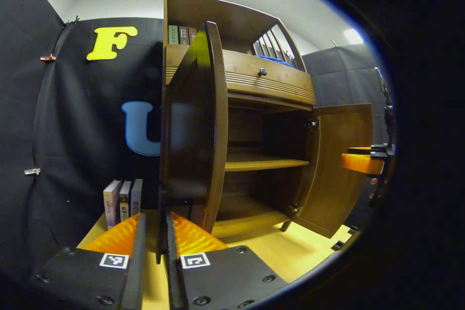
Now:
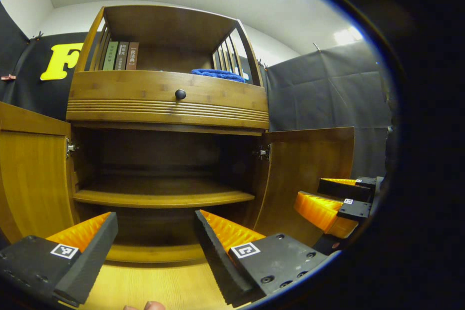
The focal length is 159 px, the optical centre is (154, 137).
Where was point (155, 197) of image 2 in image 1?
[239, 163]
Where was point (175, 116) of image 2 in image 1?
[259, 88]
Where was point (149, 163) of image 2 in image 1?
hidden
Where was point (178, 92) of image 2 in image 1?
[261, 69]
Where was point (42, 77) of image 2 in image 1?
[88, 57]
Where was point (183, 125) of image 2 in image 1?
[264, 96]
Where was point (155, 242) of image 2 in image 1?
[220, 217]
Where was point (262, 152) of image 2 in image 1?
[313, 123]
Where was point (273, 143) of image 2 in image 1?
[321, 116]
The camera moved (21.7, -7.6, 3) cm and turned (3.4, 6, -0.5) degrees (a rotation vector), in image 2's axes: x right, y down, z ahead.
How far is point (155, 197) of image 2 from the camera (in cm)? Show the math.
Match in image 1: (239, 163)
Lens distortion: too large to triangulate
Depth by eye ~ 43.4 cm
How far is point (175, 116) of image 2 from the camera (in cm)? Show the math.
Match in image 1: (259, 88)
Lens distortion: too large to triangulate
Depth by eye ~ 37.8 cm
